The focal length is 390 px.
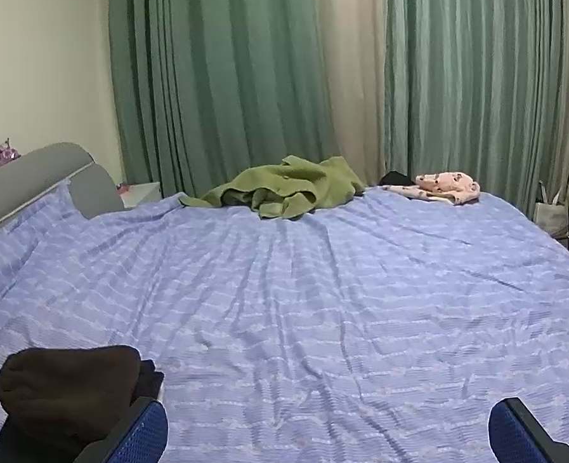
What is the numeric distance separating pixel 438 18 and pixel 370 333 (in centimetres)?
219.0

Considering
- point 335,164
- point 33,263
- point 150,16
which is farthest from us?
point 150,16

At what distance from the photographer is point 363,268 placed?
41.96 inches

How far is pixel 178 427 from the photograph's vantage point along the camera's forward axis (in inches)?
24.60

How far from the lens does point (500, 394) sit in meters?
0.61

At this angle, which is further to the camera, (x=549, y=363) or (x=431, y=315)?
(x=431, y=315)

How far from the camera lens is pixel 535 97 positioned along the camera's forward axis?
2.22 m

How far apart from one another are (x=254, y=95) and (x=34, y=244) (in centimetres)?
165.9

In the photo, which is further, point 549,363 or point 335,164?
point 335,164

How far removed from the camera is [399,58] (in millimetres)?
2207

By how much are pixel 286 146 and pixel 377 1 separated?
112.0 cm

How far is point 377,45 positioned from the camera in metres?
2.22

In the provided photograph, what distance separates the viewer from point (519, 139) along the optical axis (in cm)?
236.1

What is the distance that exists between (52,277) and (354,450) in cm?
87.2

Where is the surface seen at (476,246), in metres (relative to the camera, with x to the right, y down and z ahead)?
(0.629, 0.036, 1.187)

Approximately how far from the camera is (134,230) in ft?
4.31

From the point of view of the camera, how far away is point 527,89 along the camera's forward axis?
2191mm

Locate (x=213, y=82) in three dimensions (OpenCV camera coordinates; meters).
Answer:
(-0.458, -0.942, 2.330)

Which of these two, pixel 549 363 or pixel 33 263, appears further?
pixel 33 263

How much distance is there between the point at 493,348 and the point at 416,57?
2.04 metres

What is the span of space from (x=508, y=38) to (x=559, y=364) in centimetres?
236.1

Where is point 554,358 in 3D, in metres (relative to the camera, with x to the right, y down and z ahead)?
(0.586, 0.260, 0.674)

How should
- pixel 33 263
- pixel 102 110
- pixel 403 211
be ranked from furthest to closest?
pixel 102 110 > pixel 403 211 > pixel 33 263
